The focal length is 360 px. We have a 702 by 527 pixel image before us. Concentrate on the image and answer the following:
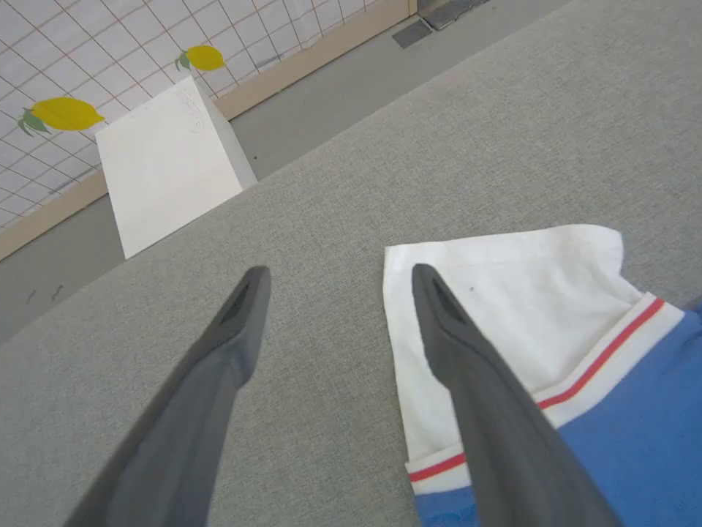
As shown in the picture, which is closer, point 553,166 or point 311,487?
point 311,487

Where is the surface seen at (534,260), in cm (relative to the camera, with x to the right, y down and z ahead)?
(10.9, -0.2, 22.0)

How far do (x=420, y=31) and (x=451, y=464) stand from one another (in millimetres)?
857

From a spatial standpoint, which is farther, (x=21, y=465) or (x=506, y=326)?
(x=21, y=465)

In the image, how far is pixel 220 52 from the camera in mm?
642

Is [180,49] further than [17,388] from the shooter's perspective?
Yes

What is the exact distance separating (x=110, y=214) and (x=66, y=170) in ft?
0.404

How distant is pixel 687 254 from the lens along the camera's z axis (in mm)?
211

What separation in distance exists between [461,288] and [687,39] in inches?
10.13

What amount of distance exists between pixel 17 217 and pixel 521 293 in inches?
38.64

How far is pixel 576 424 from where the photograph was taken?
193 mm

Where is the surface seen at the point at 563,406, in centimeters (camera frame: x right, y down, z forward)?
(11.1, 7.5, 19.6)

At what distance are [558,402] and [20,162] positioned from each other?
89.6 cm

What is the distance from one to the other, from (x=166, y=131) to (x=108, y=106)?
125mm

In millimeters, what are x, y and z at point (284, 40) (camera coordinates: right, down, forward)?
(-134, -444, 687)

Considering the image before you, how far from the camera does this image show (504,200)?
0.242 m

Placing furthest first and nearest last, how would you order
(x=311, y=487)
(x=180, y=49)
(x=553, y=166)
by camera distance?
(x=180, y=49) → (x=553, y=166) → (x=311, y=487)

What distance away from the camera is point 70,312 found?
0.294 meters

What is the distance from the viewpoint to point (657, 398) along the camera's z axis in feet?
0.623

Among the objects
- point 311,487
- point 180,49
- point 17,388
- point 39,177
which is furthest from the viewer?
point 39,177

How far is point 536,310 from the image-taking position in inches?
8.32

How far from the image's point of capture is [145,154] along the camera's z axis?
620 millimetres

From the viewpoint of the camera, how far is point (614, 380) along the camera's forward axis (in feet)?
0.642
